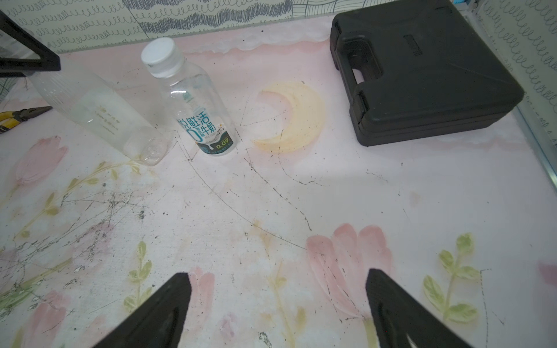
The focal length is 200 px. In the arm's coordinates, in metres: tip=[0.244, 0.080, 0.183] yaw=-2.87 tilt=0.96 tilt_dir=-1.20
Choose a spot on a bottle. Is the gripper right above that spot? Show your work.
Bottle: pixel (99, 112)
Spot straight below the gripper: (296, 281)
Gap right in the picture ≈ -0.242 m
Gap up in the picture ≈ 0.179 m
Picture right, in the arm's axes = (cos(yaw), sin(yaw)) = (cos(-2.87), sin(-2.87)) = (-0.963, -0.268)
Picture up, in the arm's axes = (-sin(yaw), cos(yaw)) = (0.268, -0.963)
Move = gap right × picture right + gap up × picture up = -0.242 × (-0.963, -0.268) + 0.179 × (0.268, -0.963) = (0.281, -0.108) m
Goal = tip + move = (0.244, 0.080) + (0.281, -0.108) = (0.525, -0.028) m
Length of the move = √(0.281² + (-0.108)²) = 0.301 m
Lined up (within 0.02 m)? 0.301 ≥ 0.02, so no
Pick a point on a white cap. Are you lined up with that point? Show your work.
White cap: pixel (158, 51)
Spot straight below the gripper: (296, 281)
Gap right in the picture ≈ -0.128 m
Gap up in the picture ≈ 0.200 m
Picture right, in the arm's axes = (cos(yaw), sin(yaw)) = (cos(-2.87), sin(-2.87)) = (-0.963, -0.268)
Picture up, in the arm's axes = (-sin(yaw), cos(yaw)) = (0.268, -0.963)
Move = gap right × picture right + gap up × picture up = -0.128 × (-0.963, -0.268) + 0.200 × (0.268, -0.963) = (0.177, -0.158) m
Goal = tip + move = (0.244, 0.080) + (0.177, -0.158) = (0.421, -0.078) m
Length of the move = √(0.177² + (-0.158)²) = 0.237 m
Lined up (within 0.02 m)? 0.237 ≥ 0.02, so no
